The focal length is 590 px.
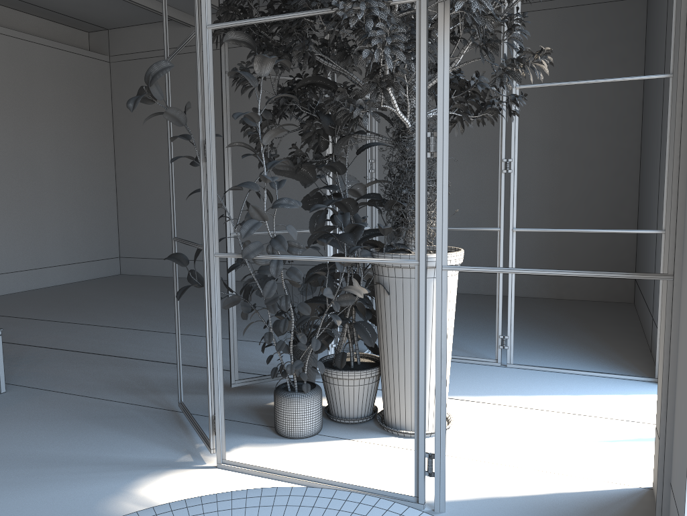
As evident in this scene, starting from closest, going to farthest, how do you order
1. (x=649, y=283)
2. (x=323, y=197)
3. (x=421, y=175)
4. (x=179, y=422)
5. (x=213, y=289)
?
(x=421, y=175) < (x=213, y=289) < (x=179, y=422) < (x=323, y=197) < (x=649, y=283)

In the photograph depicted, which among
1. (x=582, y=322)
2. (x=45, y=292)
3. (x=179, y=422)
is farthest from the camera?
(x=45, y=292)

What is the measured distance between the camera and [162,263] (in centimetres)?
1051

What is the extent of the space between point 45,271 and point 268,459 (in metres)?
7.57

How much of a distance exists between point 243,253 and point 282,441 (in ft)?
4.07

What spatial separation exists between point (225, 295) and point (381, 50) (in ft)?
21.0

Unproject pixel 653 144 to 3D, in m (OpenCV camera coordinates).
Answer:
(3.01, -1.10, 5.77)

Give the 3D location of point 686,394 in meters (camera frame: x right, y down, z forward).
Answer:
(1.16, 0.46, 2.00)

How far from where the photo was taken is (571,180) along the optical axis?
777 cm

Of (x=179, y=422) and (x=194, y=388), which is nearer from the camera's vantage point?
(x=179, y=422)

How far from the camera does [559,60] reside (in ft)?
25.2

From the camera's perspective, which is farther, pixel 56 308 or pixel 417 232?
pixel 56 308

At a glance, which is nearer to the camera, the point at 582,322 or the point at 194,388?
the point at 194,388

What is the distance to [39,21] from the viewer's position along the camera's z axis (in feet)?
31.8

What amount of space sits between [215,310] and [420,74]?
1529 millimetres

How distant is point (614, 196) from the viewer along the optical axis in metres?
7.59

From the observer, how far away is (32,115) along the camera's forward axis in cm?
910

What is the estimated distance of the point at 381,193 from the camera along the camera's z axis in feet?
28.9

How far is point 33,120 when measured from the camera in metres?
9.11

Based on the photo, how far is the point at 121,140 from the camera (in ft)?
34.7

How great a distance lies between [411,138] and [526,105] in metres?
5.03

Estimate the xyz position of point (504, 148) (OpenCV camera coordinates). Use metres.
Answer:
(1.28, -0.87, 4.75)

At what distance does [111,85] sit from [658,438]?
10337 mm
